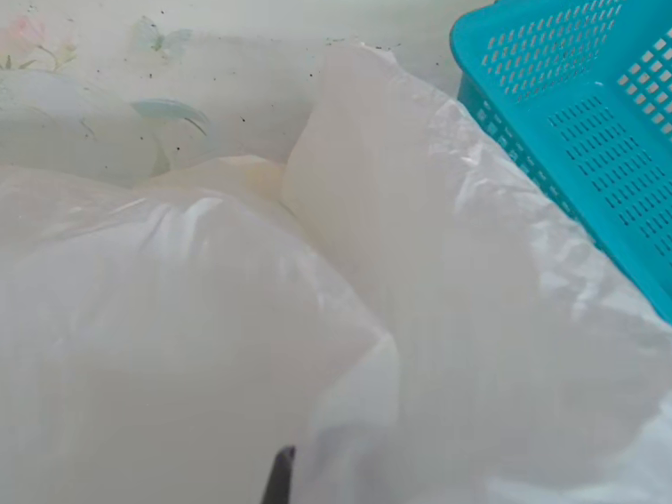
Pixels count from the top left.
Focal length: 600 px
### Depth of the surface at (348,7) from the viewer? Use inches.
20 in

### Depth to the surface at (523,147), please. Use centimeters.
36 cm

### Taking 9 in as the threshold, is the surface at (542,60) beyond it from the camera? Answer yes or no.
yes

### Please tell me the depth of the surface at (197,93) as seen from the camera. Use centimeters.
42 cm

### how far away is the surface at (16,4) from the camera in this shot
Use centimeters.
41 cm

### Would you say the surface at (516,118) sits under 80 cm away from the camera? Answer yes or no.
yes

